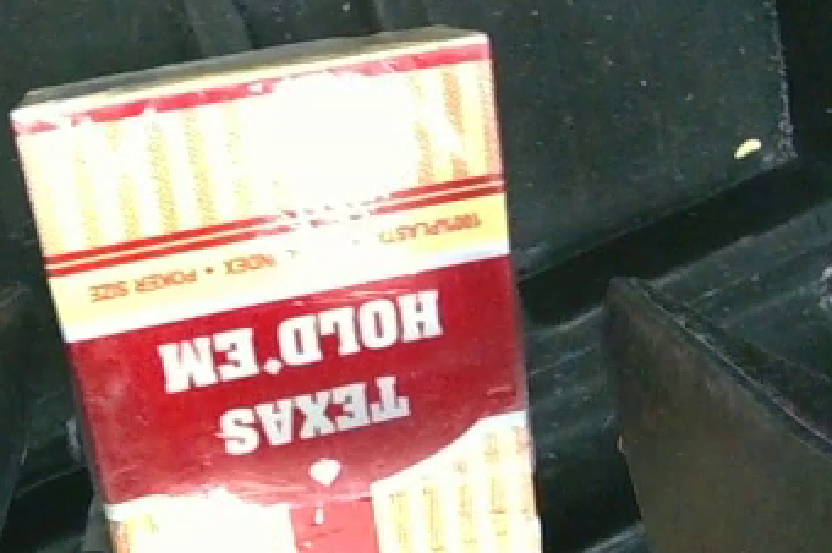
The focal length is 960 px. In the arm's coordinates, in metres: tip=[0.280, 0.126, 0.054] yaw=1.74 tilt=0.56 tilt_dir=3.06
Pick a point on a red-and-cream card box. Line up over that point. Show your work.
Red-and-cream card box: pixel (277, 226)
Where the gripper would land: (319, 304)
Offset right in the image ≈ -0.006 m
Offset up in the image ≈ 0.017 m
Image right, in the arm's axes = (cos(yaw), sin(yaw)) = (cos(1.74), sin(1.74)) = (-0.168, 0.986)
Image up, in the arm's axes = (-sin(yaw), cos(yaw)) = (-0.986, -0.168)
Move = offset right · image right + offset up · image up = -0.006 · (-0.168, 0.986) + 0.017 · (-0.986, -0.168) = (-0.016, -0.009) m
New position = tip + move = (0.280, 0.126) + (-0.016, -0.009) = (0.264, 0.117) m
Distance to move = √((-0.016)² + (-0.009)²) = 0.018 m
Lined up before moving (within 0.02 m)? 0.018 < 0.02, so yes
